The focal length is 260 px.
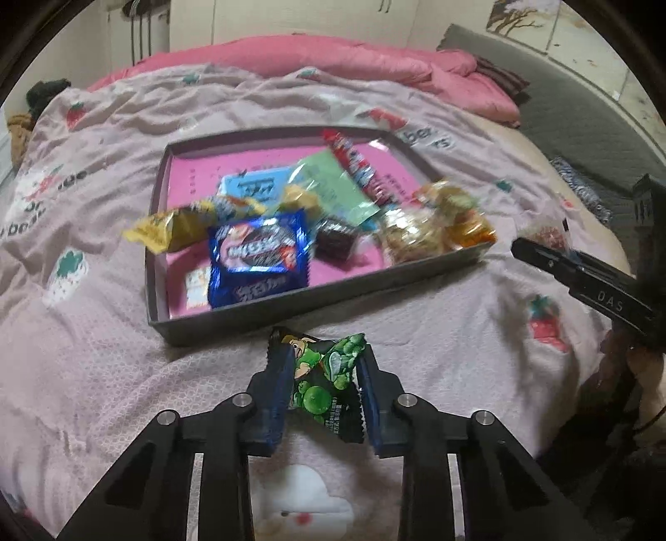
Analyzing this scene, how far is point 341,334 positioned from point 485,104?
1.274m

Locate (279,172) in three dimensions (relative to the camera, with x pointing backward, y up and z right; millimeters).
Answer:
(-256, 122, -52)

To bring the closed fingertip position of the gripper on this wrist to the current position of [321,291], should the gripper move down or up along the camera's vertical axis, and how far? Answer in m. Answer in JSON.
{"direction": "up", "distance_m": 0.031}

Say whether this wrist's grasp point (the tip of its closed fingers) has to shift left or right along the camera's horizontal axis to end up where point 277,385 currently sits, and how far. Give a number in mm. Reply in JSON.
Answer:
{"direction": "left", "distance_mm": 18}

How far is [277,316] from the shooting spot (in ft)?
0.518

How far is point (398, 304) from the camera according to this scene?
194mm

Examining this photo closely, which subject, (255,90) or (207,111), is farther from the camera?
(255,90)

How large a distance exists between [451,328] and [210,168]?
28.6 centimetres

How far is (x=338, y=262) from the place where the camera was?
20.1 centimetres

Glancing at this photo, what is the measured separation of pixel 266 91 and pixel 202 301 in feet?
1.390

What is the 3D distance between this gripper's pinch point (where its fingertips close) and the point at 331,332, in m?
0.039

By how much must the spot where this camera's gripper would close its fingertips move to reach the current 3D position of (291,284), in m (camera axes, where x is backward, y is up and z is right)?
(-0.031, 0.035, -0.022)

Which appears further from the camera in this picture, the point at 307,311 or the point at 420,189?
the point at 420,189

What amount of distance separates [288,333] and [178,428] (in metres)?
0.092

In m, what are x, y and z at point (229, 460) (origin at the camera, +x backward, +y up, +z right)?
(-0.052, -0.045, -0.026)

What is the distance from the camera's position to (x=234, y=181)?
0.775ft

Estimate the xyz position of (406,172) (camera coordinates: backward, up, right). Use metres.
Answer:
(-0.301, 0.147, 0.103)

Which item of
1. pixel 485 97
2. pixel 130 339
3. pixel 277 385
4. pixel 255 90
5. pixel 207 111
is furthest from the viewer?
pixel 485 97

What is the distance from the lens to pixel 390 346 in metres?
0.173

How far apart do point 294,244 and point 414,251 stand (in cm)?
9.8

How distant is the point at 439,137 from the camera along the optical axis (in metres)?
0.352

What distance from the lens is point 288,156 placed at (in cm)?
27.7

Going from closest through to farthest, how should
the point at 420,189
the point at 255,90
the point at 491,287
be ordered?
the point at 491,287
the point at 420,189
the point at 255,90

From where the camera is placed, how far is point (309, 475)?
0.381 feet

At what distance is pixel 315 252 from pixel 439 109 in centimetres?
55.3

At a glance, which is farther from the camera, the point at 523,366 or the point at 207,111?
the point at 207,111

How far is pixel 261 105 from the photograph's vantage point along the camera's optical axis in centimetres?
34.3
